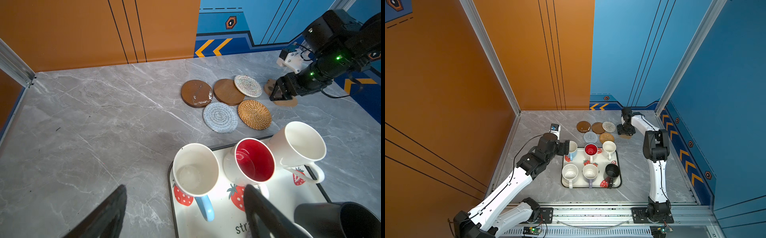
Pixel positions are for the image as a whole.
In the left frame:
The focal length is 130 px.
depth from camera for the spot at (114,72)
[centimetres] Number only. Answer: 48.4
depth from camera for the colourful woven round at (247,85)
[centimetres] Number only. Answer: 48.6
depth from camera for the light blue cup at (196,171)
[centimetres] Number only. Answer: 32.1
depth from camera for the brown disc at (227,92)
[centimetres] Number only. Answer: 46.4
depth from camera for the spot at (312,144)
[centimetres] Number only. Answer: 29.6
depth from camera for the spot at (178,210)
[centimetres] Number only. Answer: 28.4
